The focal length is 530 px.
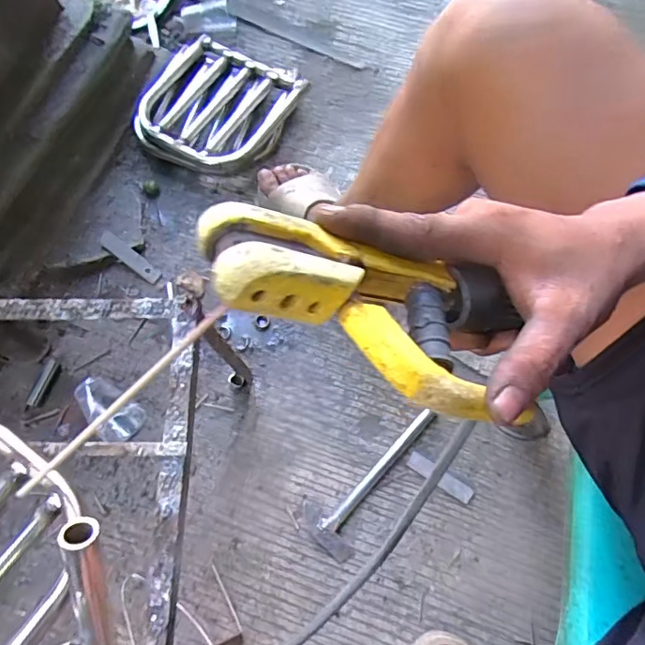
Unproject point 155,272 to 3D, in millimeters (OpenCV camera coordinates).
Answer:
(-284, -85, 895)

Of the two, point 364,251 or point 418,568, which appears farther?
point 418,568

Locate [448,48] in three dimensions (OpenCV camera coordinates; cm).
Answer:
(9.2, -20.0, 38.4)

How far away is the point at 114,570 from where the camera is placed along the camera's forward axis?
0.738 meters

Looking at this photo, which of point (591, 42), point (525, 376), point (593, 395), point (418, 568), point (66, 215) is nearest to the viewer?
point (525, 376)

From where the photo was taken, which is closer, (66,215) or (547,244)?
(547,244)

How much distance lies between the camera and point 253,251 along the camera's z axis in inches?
7.30

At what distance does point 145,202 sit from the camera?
0.936 m

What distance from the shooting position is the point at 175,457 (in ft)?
1.648

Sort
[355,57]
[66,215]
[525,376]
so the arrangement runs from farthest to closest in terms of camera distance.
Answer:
[355,57], [66,215], [525,376]

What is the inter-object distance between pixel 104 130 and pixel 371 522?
78.8cm

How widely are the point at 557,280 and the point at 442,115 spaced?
22.6 centimetres

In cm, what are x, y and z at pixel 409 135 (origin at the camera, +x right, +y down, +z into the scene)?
(7.8, -16.8, 47.4)

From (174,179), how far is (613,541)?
33.27 inches

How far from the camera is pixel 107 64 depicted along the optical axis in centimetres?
90.1

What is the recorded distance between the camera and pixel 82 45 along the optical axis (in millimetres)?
858

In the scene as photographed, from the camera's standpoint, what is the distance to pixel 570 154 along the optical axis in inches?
14.42

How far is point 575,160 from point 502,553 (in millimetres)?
562

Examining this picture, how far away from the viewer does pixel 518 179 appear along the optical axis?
0.390 metres

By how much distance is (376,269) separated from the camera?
0.236 meters

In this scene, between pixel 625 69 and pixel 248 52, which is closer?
pixel 625 69

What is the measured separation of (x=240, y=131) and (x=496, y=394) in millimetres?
862

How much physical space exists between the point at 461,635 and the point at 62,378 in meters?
0.695
